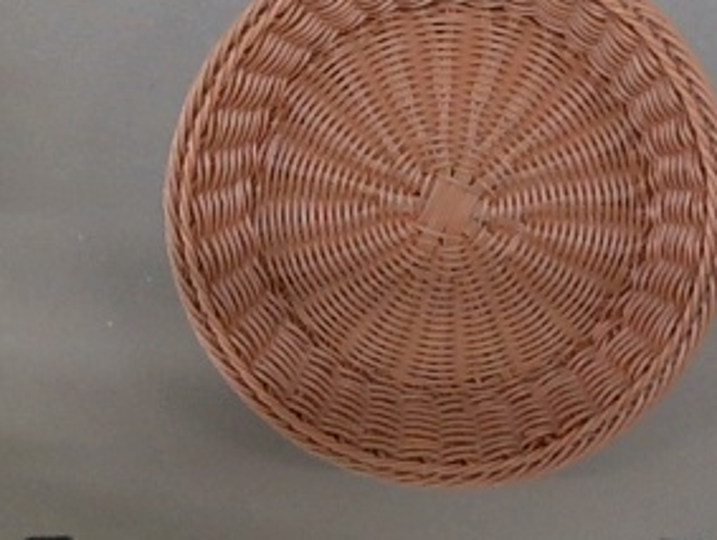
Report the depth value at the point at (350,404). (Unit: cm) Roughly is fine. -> 55cm
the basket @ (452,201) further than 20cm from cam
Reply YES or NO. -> YES
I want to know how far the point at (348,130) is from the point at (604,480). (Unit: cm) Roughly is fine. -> 26cm
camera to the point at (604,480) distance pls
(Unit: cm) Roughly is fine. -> 58cm
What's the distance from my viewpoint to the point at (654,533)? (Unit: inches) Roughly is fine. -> 23in
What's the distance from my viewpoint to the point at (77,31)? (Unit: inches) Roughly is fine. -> 22in
